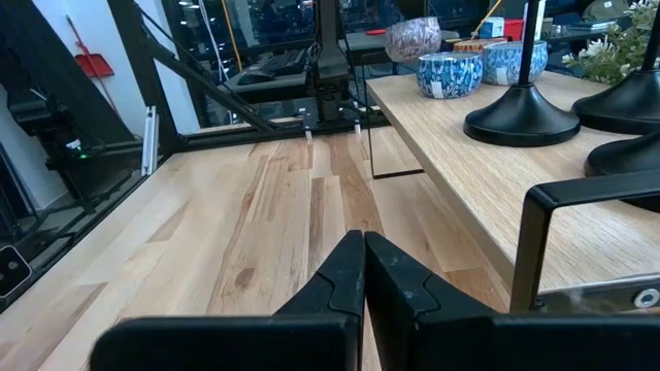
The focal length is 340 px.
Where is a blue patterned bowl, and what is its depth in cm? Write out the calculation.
Position in the image: (450, 72)
Edge pixels: (418, 75), (482, 75)
Size in pixels = 482 − 418 = 64 px
Physical size ≈ 6.3 cm
Distance from the camera = focal length × physical size / size in pixels = 340 × 6.3 / 64 = 33.5 cm
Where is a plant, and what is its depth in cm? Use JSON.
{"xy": [611, 58], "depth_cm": 28.8}
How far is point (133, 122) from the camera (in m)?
3.627
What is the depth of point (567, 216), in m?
0.133
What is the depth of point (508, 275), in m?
0.119
